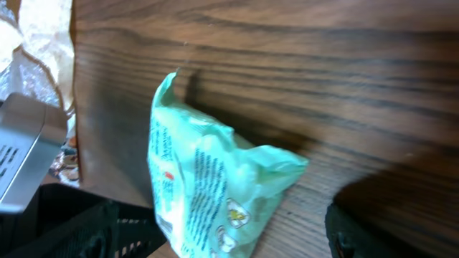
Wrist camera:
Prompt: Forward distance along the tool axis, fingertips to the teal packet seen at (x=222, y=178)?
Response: Looks like 0.2 in.

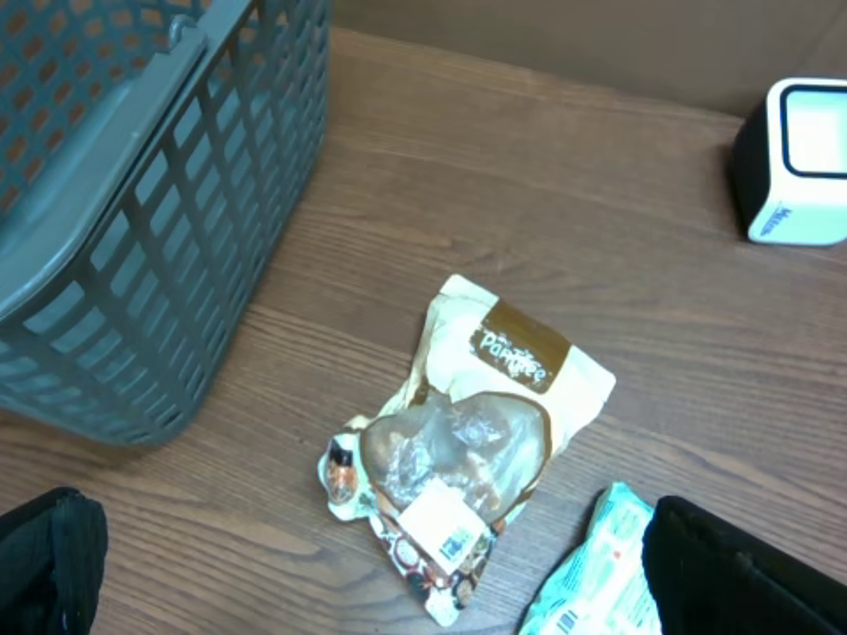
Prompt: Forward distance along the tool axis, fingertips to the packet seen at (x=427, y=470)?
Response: Looks like 9.1 in.

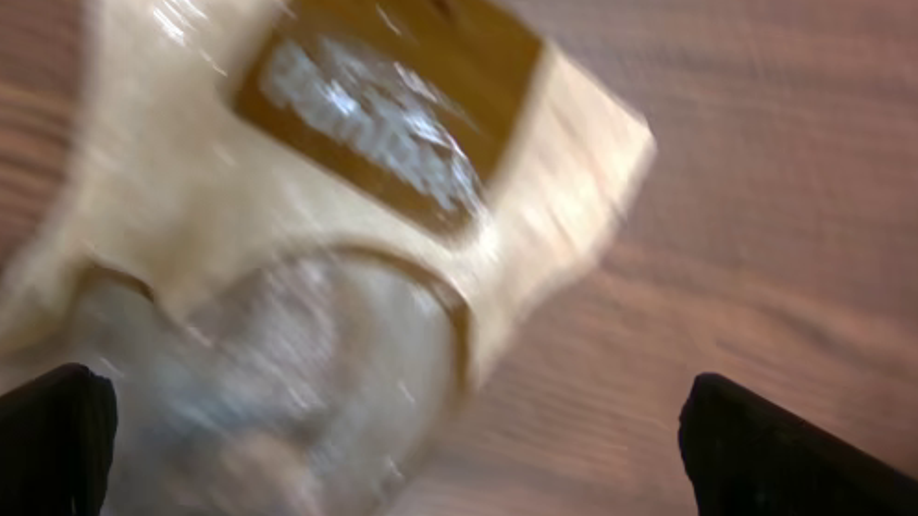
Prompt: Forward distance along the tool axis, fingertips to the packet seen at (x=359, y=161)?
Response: Looks like 2.5 in.

